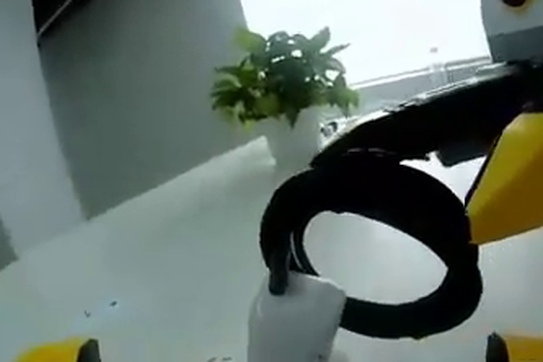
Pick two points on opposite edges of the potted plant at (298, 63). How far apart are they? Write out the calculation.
True span ≈ 30.8 cm
Edges: (251, 123), (327, 29)
Apparent span = √((327 - 251)² + (123 - 29)²) = 121 px
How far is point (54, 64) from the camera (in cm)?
296.8
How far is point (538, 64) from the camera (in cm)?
13.1
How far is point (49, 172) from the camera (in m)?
2.35
